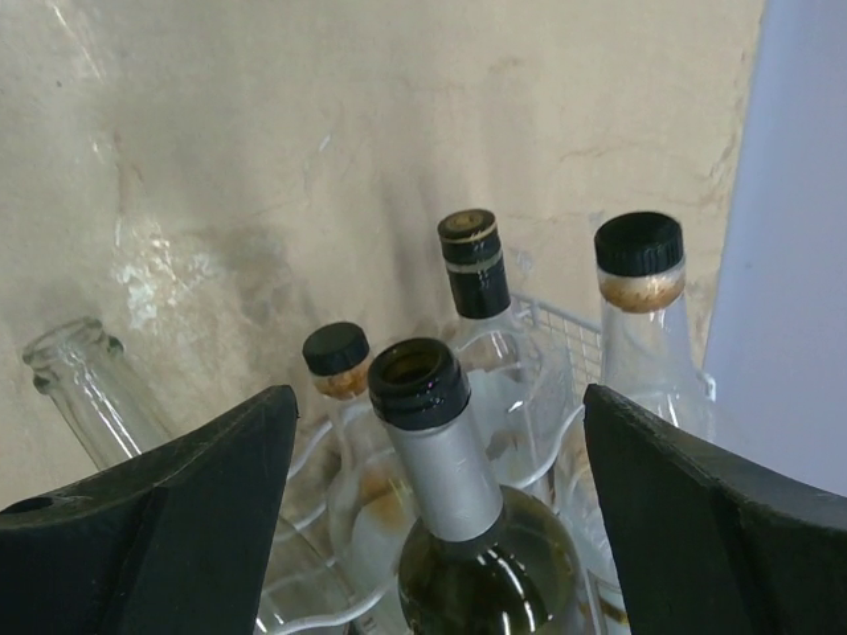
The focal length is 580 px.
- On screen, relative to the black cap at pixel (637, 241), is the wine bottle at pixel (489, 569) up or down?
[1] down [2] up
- 1
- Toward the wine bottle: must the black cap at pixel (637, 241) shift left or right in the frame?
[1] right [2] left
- 2
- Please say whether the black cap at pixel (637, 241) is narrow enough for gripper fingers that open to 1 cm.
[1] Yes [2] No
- 2
